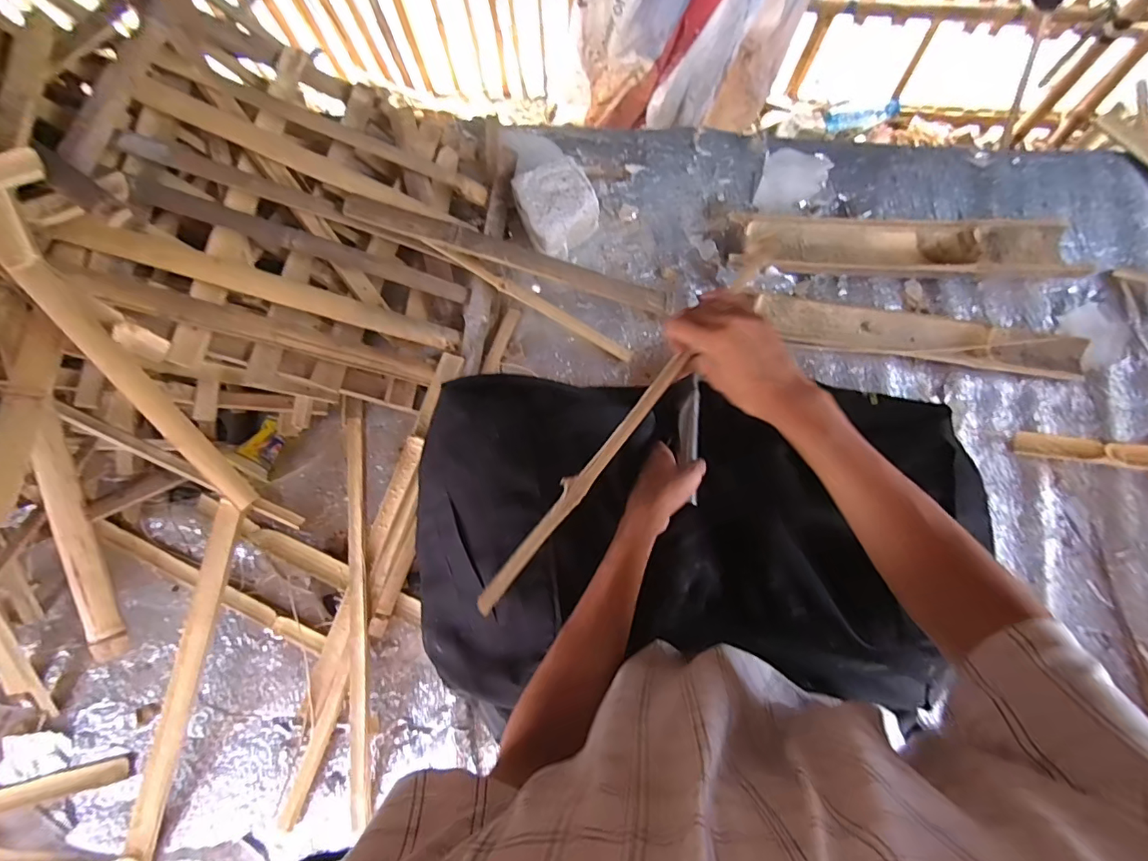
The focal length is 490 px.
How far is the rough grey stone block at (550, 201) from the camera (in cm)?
81.2
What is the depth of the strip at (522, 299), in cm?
76.6
